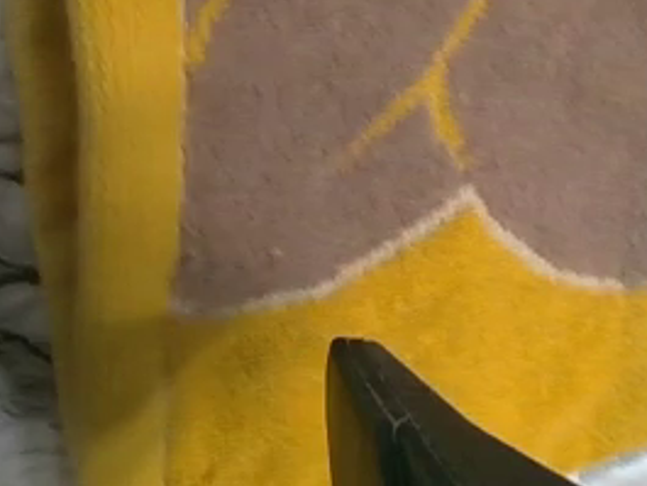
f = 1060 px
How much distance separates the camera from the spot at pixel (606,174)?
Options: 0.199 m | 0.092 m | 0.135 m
0.199 m
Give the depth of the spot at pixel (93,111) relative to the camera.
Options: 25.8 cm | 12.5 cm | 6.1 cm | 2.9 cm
12.5 cm
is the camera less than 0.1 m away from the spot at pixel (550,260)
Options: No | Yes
No
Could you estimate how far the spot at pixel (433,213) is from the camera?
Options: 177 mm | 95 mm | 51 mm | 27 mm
177 mm
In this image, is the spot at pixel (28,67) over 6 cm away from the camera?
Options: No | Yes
Yes
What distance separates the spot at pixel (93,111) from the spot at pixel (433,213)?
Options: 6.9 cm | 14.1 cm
6.9 cm
